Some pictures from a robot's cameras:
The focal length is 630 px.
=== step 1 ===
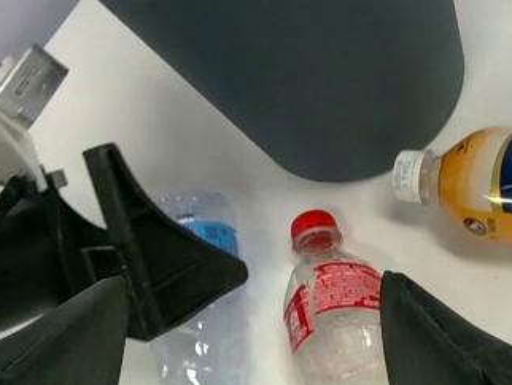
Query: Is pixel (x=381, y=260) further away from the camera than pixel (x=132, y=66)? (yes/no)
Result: no
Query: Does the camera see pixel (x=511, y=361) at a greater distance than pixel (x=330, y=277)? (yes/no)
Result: no
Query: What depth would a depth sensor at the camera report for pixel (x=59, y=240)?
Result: around 12.0 inches
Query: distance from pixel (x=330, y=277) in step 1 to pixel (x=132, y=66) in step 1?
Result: around 13.1 inches
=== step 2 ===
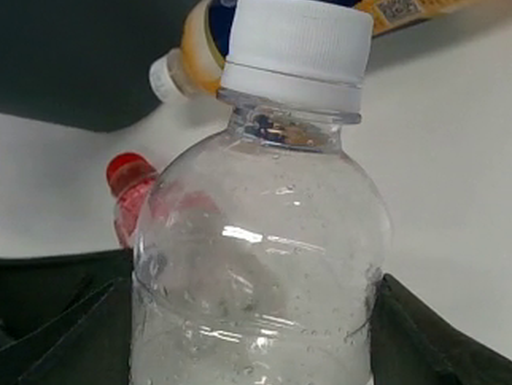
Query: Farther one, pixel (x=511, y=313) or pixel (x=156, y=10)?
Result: pixel (x=156, y=10)
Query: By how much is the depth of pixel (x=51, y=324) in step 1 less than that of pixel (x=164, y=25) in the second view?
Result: 11.3 inches
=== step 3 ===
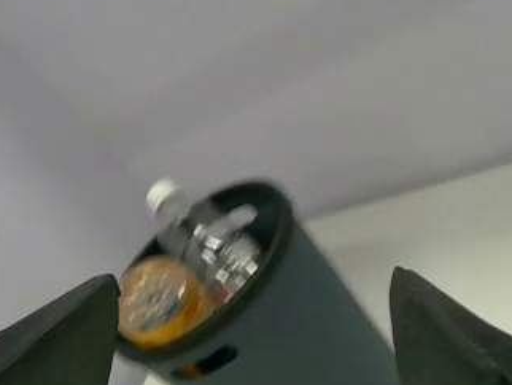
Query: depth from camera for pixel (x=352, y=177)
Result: around 35.2 inches
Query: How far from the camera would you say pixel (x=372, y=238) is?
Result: around 32.0 inches
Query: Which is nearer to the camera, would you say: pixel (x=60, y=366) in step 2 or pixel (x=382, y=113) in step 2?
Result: pixel (x=60, y=366) in step 2
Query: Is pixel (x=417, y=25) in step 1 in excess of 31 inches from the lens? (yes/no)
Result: no
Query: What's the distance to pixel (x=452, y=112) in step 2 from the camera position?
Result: around 12.1 inches
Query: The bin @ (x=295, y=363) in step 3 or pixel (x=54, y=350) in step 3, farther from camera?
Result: the bin @ (x=295, y=363) in step 3
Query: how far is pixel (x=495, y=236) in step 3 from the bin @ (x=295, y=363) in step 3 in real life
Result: around 12.1 inches
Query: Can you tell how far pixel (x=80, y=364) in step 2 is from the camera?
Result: around 4.0 inches
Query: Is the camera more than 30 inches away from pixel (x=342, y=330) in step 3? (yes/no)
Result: no
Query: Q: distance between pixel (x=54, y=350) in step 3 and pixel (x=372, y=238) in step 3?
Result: around 28.8 inches
